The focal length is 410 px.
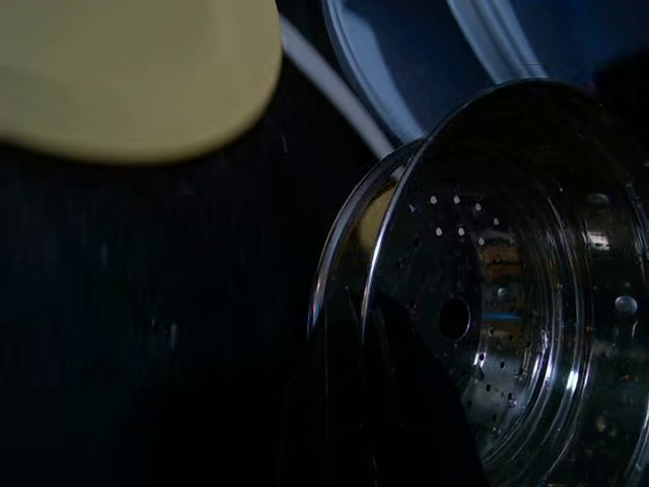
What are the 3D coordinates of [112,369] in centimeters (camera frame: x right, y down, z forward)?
(-7.3, 4.6, 14.0)

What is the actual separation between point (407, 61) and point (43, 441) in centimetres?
27.3

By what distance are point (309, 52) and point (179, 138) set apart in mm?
108

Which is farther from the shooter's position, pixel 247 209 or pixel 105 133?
pixel 247 209

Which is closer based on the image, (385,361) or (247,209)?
(385,361)

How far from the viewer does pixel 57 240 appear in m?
0.139

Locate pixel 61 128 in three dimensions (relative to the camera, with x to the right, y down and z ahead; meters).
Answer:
(-0.090, -0.037, 0.140)

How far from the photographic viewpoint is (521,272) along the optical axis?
7.73 inches

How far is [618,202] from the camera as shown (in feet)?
0.564

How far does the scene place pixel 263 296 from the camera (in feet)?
0.603

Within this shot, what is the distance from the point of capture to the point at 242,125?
0.612ft

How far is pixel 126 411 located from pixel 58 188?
0.081 metres

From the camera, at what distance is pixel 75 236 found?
142mm

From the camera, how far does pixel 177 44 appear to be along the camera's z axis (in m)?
0.183

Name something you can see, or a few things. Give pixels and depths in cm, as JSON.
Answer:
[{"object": "perforated steamer tray", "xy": [507, 303], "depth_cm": 19.5}]

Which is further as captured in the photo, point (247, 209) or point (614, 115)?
point (247, 209)

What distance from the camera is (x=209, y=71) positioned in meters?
0.186

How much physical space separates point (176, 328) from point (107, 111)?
8.4 centimetres
